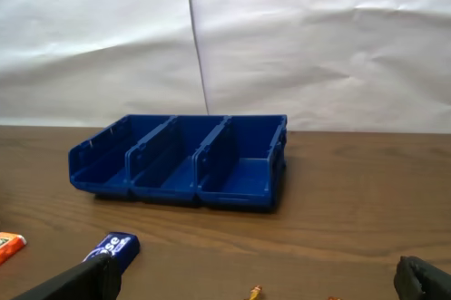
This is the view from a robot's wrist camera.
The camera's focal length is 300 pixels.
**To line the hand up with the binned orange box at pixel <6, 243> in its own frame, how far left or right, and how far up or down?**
To center the binned orange box at pixel <6, 243> on the tool axis, the gripper moves 12.2 inches to the left and 6.9 inches down.

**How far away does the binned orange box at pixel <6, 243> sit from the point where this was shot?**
The camera is 13.9 inches from the binned orange box at pixel <6, 243>.

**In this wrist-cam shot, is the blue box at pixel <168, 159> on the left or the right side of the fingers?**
Left!

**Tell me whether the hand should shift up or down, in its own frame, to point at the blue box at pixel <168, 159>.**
In the gripper's own frame, pointing straight at the blue box at pixel <168, 159> requires the gripper to move down.

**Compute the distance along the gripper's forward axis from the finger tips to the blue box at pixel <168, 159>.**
13.7 inches ahead.

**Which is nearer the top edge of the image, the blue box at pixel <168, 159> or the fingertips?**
The blue box at pixel <168, 159> is closer to the top edge than the fingertips.

